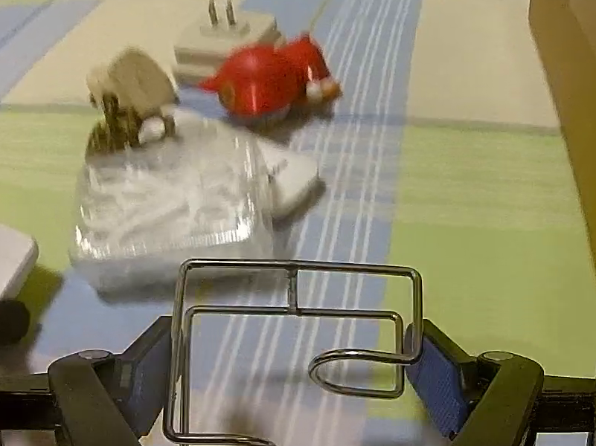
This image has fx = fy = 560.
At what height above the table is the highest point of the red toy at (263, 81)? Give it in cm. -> Its top is 3.7 cm up.
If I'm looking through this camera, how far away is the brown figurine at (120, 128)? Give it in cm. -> Its depth is about 26.6 cm.
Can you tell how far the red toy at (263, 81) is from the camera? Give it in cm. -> About 29.0 cm.
